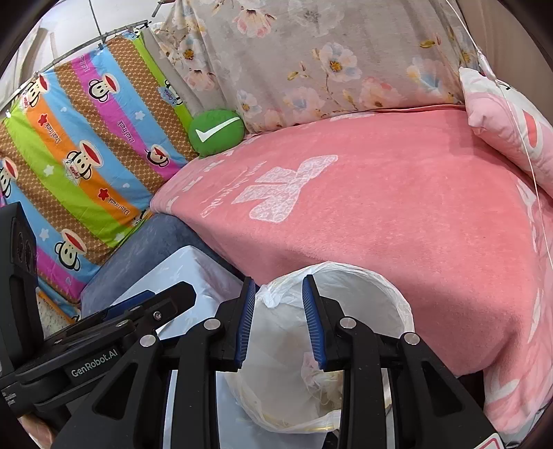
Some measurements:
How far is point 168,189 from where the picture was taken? approximately 103.8 cm
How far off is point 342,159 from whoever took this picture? approximately 50.3 cm
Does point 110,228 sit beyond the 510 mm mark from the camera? yes
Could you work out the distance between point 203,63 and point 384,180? approximately 114.6 cm
